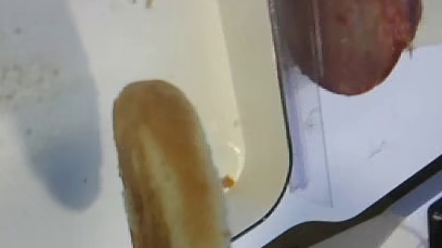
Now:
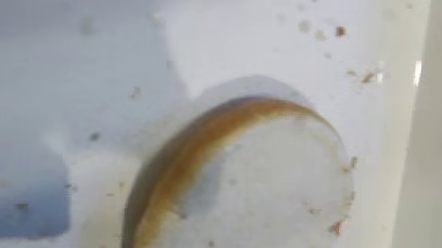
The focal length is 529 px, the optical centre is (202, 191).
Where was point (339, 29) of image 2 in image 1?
out of view
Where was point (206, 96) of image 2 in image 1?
out of view
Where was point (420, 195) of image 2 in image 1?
[238, 34]
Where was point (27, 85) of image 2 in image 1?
out of view
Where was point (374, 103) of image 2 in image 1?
out of view
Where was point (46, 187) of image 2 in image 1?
out of view
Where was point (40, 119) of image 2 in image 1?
out of view
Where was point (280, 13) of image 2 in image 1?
out of view
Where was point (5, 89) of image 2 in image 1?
out of view
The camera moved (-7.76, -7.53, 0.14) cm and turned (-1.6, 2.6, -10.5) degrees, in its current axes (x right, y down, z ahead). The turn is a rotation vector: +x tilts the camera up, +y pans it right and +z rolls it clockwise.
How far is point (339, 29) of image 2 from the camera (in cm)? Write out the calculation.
Same point in image 1: out of view, so can't triangulate
Estimated depth ~ 17.6 cm
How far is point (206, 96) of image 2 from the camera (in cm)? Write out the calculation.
Same point in image 1: out of view, so can't triangulate
Estimated depth ~ 15.6 cm
